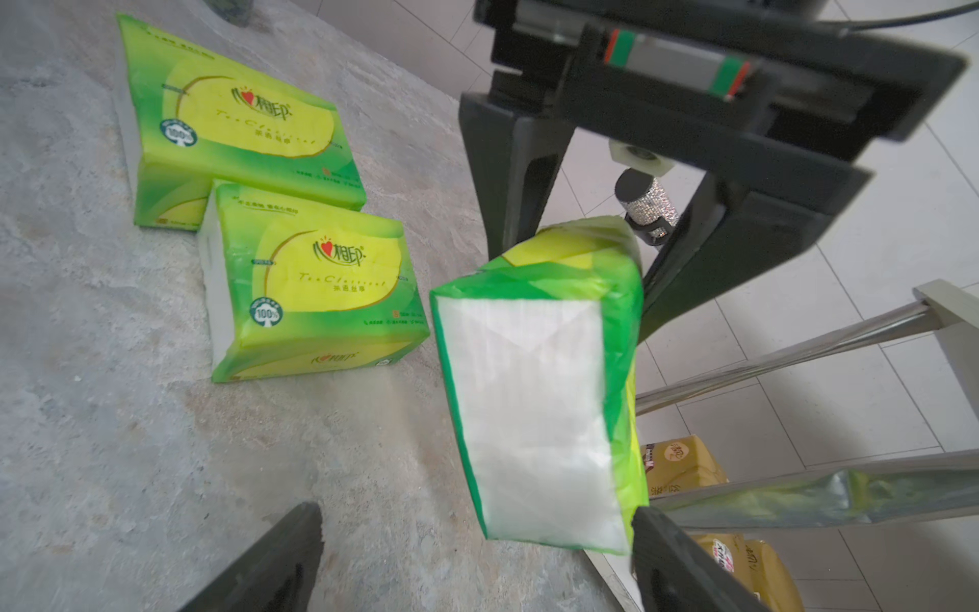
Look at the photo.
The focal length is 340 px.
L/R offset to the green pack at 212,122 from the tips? 16.7 cm left
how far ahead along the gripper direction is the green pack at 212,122 18.0 cm
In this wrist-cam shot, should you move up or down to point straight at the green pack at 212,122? Up
